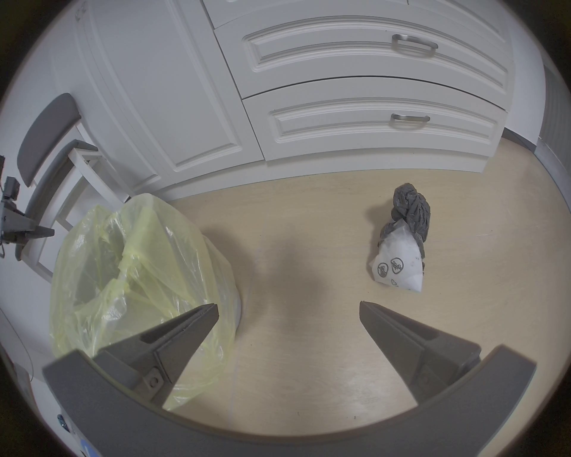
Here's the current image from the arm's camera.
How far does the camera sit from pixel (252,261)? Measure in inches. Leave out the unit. 13.6
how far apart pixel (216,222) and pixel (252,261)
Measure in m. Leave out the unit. 0.202
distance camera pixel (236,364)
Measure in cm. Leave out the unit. 22.1
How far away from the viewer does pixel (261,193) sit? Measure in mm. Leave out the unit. 482
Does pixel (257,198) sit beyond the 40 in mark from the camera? no
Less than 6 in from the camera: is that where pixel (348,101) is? no
